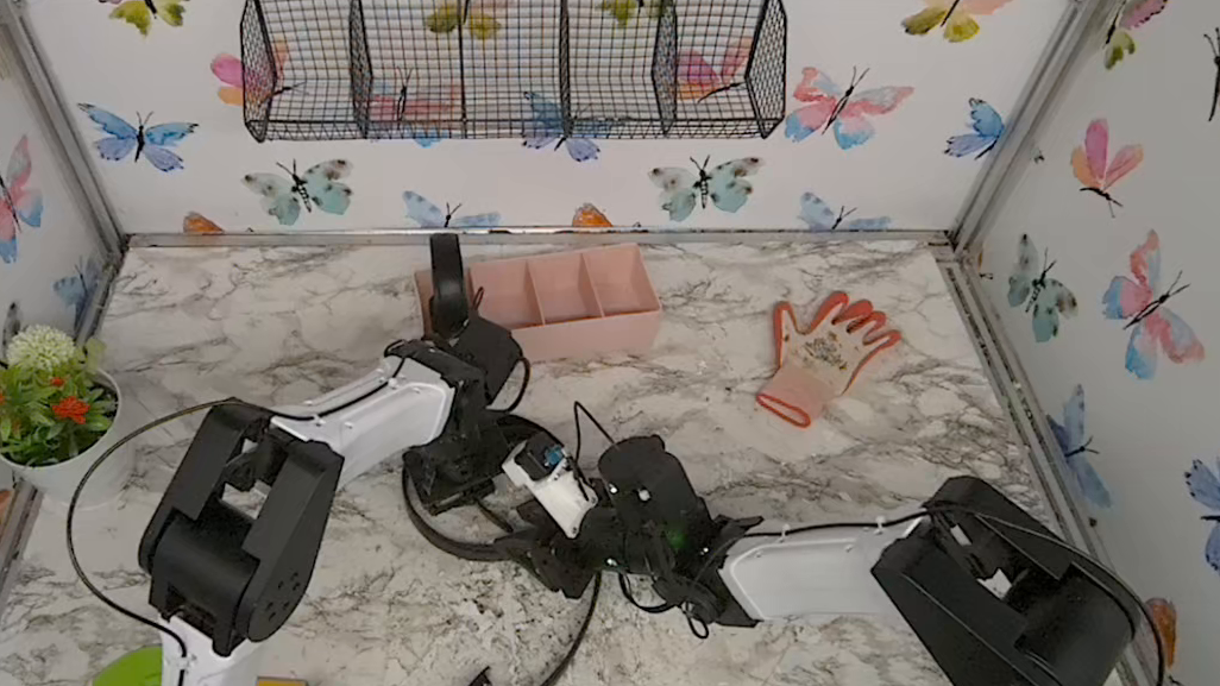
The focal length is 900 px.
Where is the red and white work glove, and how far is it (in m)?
(815, 362), 1.091 m
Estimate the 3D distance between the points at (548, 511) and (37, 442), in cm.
49.2
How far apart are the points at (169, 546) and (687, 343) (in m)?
0.732
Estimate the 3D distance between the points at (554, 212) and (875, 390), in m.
0.480
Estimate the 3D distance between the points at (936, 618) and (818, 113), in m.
0.783
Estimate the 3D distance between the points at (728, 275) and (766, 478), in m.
0.308
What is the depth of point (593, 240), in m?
1.265
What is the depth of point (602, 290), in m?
1.183
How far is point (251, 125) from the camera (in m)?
0.919
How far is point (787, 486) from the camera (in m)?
0.992
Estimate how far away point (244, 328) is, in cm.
114.1
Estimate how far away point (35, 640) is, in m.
0.889
